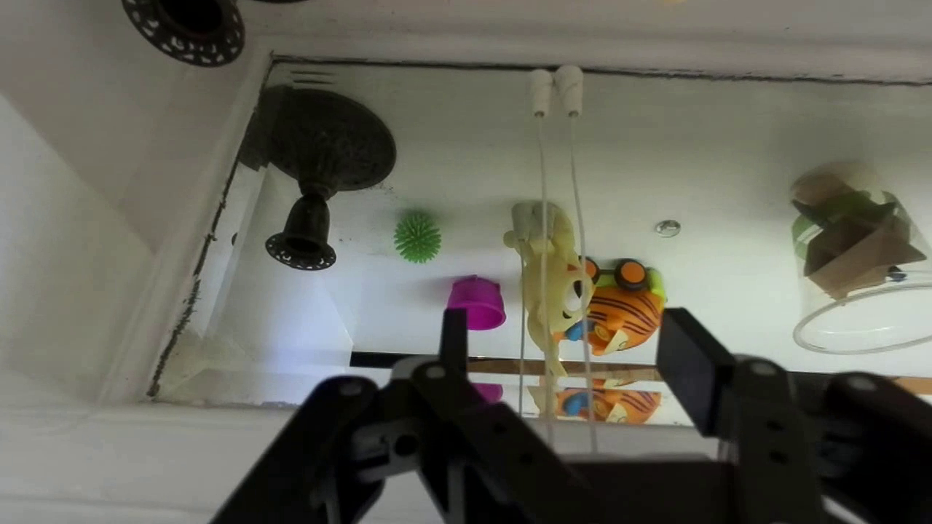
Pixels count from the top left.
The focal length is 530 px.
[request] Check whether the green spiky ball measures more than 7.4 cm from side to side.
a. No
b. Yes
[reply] a. No
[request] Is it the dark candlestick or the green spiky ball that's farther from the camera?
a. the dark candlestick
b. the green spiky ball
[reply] b. the green spiky ball
